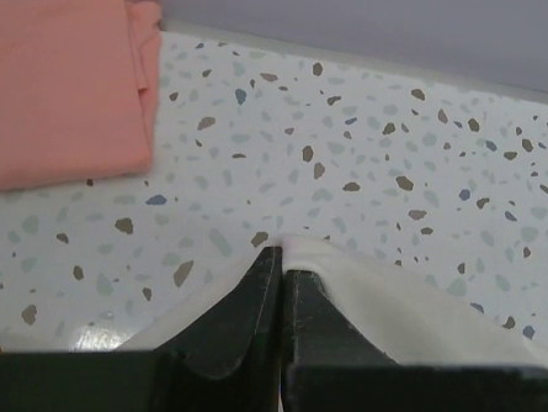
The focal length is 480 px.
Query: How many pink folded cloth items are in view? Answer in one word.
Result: One
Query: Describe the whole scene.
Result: A dark gripper reaches over a pale speckled surface with brown and grey chips, with white fabric at its tips. A folded salmon-pink cloth item lies in the upper left corner. A plain greyish band runs along the top edge.
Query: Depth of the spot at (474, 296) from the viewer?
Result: 0.480 metres
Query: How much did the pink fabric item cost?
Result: The photo gives no way to tell what the pink fabric item cost.
